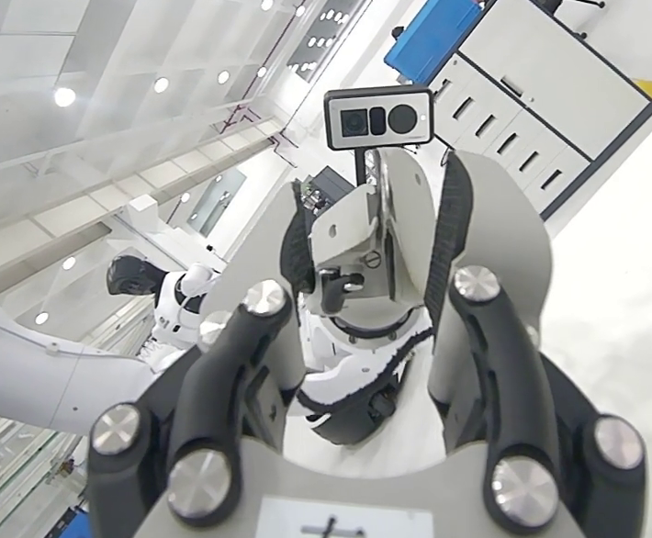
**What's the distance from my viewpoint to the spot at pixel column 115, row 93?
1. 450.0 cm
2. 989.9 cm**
1

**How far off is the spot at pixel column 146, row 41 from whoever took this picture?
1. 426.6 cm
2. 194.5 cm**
1

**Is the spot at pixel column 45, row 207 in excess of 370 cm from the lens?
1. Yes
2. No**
1

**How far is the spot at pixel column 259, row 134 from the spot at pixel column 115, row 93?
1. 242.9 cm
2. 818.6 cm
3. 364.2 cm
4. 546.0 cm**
1

